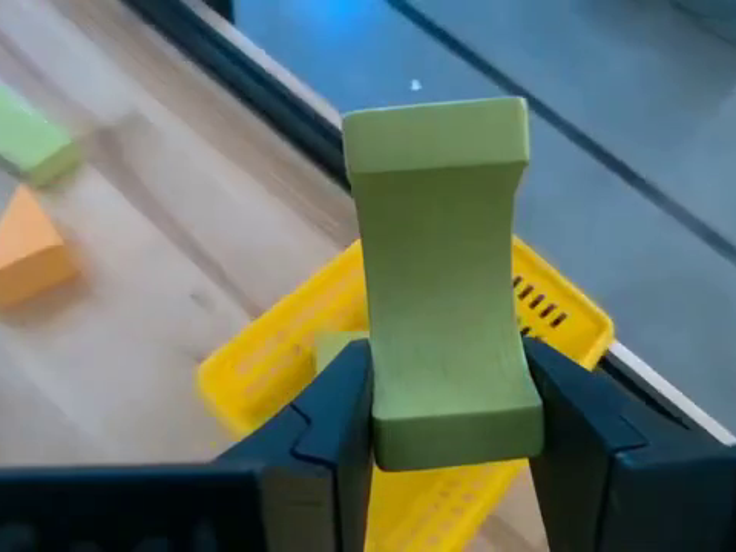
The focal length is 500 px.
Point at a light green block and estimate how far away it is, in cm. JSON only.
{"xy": [437, 155], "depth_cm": 8.1}
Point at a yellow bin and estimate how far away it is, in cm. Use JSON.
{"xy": [430, 508], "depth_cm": 20.3}
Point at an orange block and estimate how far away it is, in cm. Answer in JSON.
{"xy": [25, 262], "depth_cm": 22.6}
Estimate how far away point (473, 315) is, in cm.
8.9
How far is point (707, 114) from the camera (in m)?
2.046
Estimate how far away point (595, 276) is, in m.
1.516
